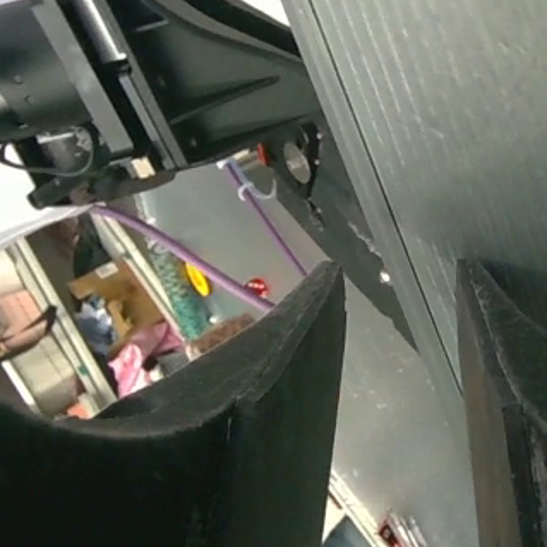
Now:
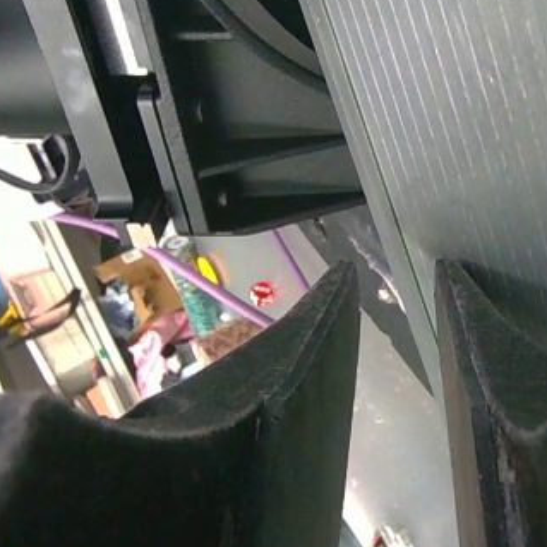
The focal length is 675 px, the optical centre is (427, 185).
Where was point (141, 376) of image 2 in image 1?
[123, 390]
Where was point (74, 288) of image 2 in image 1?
[49, 306]
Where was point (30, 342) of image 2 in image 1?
[5, 363]
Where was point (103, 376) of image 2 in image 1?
[84, 393]
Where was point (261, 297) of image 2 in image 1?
[256, 293]
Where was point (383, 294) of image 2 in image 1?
[384, 276]
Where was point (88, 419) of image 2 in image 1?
on the gripper
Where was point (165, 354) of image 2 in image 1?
[146, 366]
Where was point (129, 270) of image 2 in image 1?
[105, 284]
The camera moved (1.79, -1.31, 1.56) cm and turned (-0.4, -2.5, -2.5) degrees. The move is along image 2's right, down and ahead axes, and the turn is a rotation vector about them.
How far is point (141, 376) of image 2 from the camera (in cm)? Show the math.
In image 1: (123, 390)
Lens distortion: small
Corrected for the turn = (123, 390) rotated by (0.4, 2.5, 2.5) degrees = (150, 369)
Parallax in x = 150 - 141 = 9 px, too small to triangulate
Depth ≈ 177.7 cm
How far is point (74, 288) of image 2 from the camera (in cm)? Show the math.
In image 1: (49, 306)
Lens distortion: small
Corrected for the turn = (49, 306) rotated by (0.4, 2.5, 2.5) degrees = (83, 283)
Parallax in x = 83 - 74 = 9 px, too small to triangulate
Depth ≈ 201.7 cm
